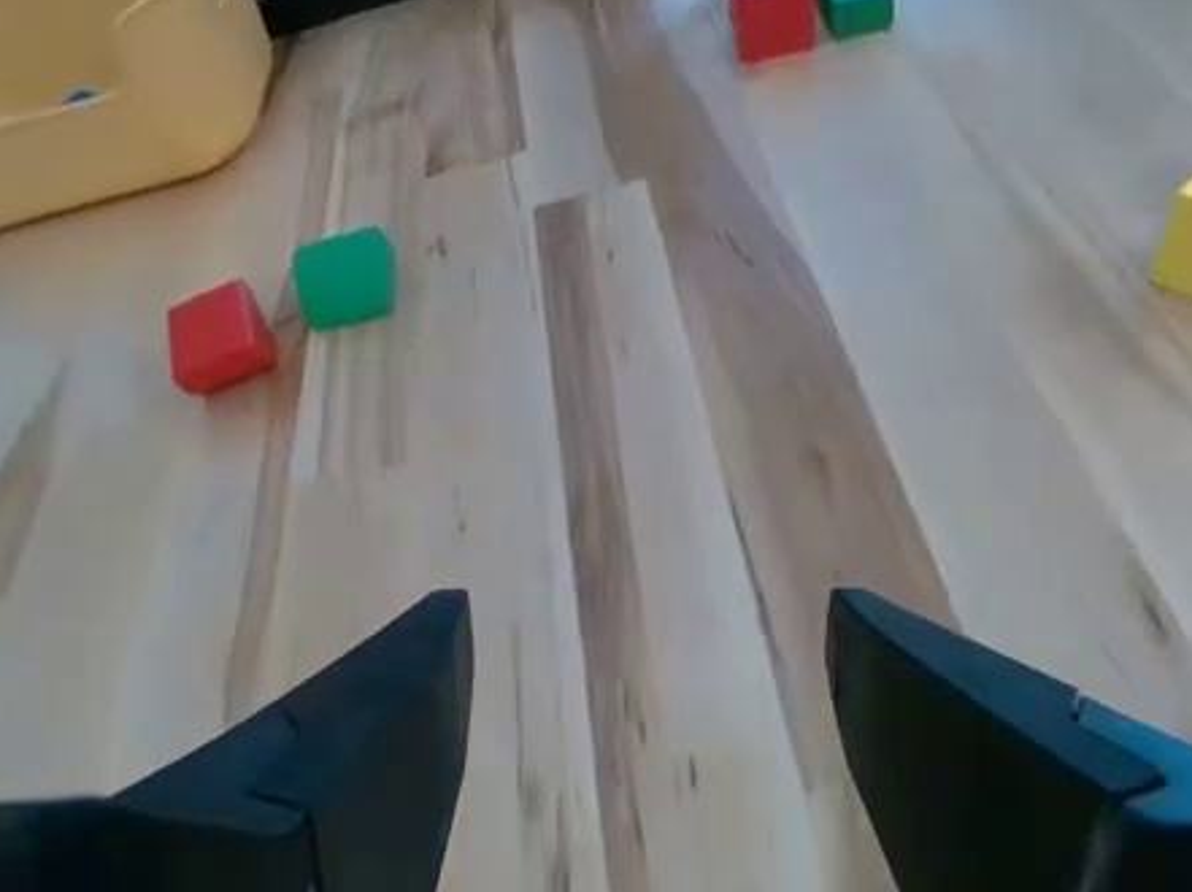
Query: Suppose someone pokes the red cube at (220, 336) so it slides left in the picture; does it go toward the centre or away from the centre of the frame?
a: toward the centre
b: away from the centre
Result: b
Query: Would a gripper entering from the left border of the photo reach the red cube at (220, 336) sooner than one entering from the right border?
a: yes
b: no
Result: a
Query: Counting pixel columns from the left edge, does the small green cube at (347, 266) come after the middle column?
a: yes
b: no
Result: b
